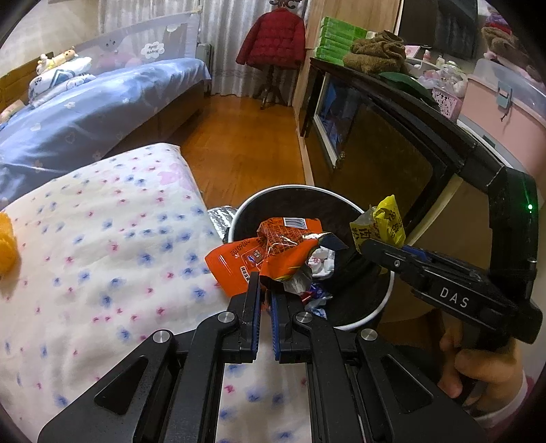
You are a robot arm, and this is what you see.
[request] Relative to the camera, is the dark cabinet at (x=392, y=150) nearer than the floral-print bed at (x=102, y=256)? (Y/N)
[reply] N
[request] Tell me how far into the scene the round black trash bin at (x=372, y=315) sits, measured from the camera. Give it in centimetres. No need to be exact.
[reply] ~17 centimetres
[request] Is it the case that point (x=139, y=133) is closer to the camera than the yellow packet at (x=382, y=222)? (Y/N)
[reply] N
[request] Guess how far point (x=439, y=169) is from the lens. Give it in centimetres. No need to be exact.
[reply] ~21 centimetres
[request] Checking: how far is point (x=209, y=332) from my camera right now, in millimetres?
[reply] ~70 millimetres
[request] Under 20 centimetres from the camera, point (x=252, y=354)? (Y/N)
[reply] Y
